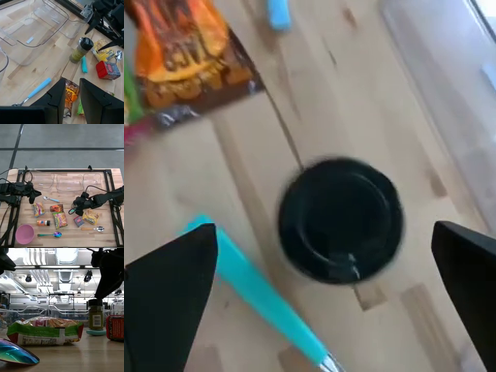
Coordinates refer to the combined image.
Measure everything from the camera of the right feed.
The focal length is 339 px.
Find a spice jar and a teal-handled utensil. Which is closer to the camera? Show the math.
Spice jar: pixel (341, 219), depth ≈ 11.6 cm
Teal-handled utensil: pixel (252, 291), depth ≈ 19.4 cm
Depths: 11.6 < 19.4
Answer: spice jar
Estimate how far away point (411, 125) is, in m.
0.242
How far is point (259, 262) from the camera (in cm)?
20.8
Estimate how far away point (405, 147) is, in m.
0.237
